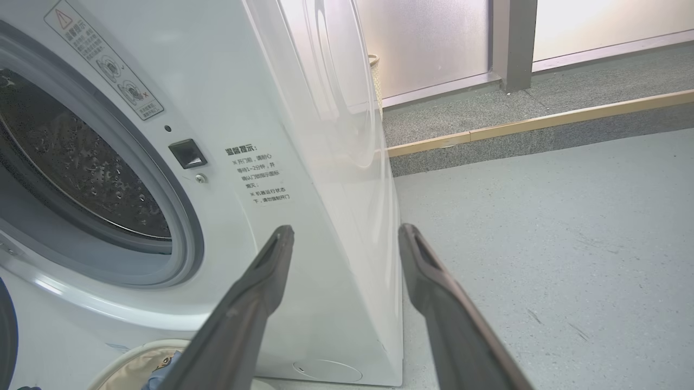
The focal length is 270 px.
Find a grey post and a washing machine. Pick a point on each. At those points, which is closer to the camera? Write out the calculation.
Grey post: pixel (514, 15), depth ≈ 83.5 cm
Washing machine: pixel (128, 242), depth ≈ 42.1 cm
Comparison: 42.1 < 83.5
Closer to the camera: washing machine
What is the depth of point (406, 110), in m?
1.120
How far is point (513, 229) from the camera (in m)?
0.654
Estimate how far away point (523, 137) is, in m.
0.829
